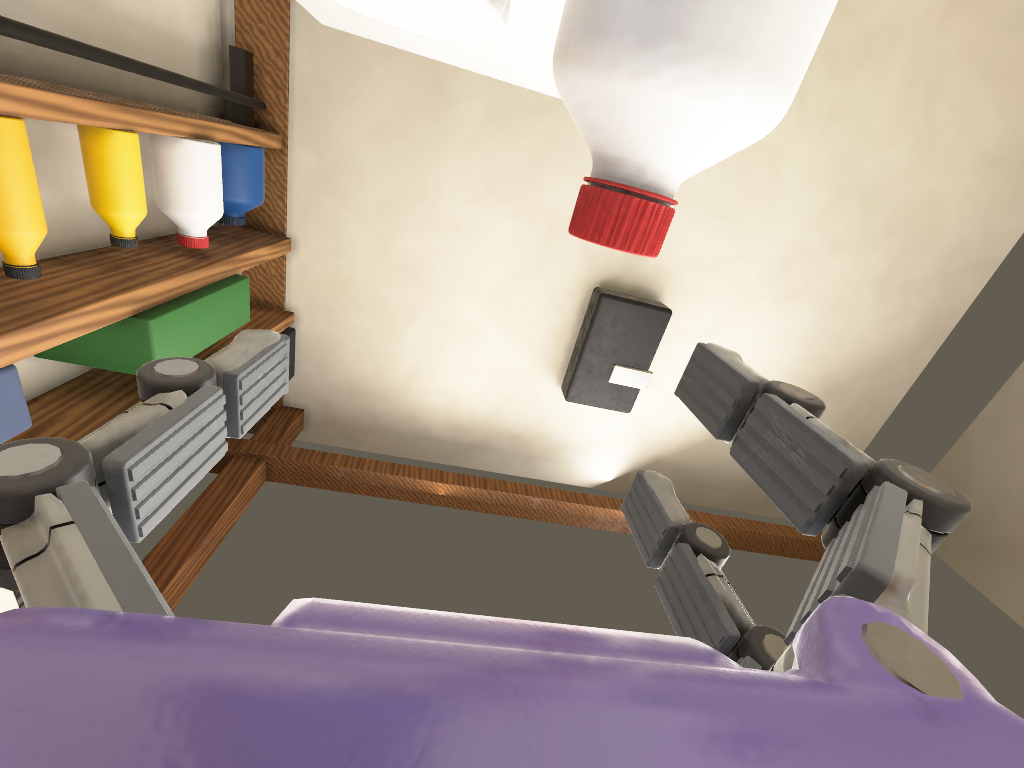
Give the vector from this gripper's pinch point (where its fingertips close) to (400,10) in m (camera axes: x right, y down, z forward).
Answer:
(-0.011, -0.074, -0.069)

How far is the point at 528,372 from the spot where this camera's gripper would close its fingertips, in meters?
2.000

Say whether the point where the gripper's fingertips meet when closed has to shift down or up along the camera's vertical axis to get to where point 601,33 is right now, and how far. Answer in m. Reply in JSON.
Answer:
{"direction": "up", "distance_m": 0.139}

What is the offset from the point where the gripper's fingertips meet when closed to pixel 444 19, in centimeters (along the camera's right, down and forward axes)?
(-0.3, -7.1, -7.1)

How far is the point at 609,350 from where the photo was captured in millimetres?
1940

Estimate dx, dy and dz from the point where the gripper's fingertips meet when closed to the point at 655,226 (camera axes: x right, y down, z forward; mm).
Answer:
(80, -83, 60)

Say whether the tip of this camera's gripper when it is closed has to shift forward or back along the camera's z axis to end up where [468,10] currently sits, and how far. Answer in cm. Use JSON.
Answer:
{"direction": "back", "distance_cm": 7.8}

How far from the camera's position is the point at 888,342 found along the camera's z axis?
2.185m

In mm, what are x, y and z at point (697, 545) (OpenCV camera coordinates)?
(58, 50, 131)

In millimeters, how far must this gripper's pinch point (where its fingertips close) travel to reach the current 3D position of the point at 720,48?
149

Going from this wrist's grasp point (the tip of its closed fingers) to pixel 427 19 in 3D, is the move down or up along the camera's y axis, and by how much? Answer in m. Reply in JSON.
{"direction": "up", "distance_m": 0.073}

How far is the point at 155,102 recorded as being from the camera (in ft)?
4.145

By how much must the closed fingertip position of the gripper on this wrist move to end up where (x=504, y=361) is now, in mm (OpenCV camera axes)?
(-28, -118, 1962)

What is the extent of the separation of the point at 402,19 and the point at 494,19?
2.6 centimetres

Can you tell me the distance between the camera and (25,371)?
103.2 centimetres

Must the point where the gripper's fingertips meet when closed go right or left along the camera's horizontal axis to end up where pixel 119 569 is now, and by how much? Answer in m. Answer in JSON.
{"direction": "left", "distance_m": 0.044}

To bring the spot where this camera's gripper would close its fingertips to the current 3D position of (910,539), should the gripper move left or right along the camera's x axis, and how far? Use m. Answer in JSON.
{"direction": "right", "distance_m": 0.068}

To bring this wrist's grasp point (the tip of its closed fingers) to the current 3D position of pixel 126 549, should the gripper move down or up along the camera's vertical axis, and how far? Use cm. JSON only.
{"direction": "down", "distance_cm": 1.8}
